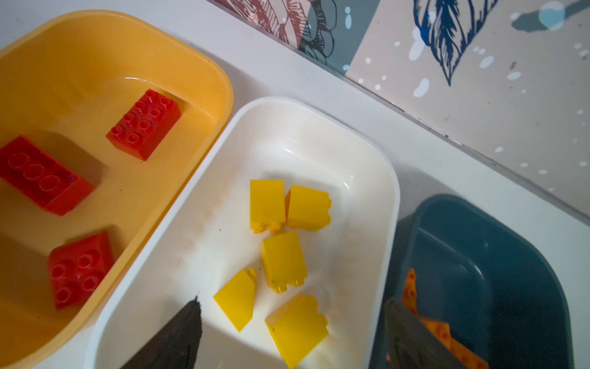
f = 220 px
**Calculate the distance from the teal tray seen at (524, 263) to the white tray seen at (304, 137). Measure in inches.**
10.1 in

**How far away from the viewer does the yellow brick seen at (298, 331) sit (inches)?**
6.8 in

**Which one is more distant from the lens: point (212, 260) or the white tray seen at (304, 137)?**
the white tray seen at (304, 137)

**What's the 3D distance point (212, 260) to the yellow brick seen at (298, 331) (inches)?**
3.7 in

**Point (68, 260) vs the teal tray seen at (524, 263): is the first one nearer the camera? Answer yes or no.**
yes

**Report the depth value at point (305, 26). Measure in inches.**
13.3 in

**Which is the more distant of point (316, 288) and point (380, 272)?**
point (316, 288)

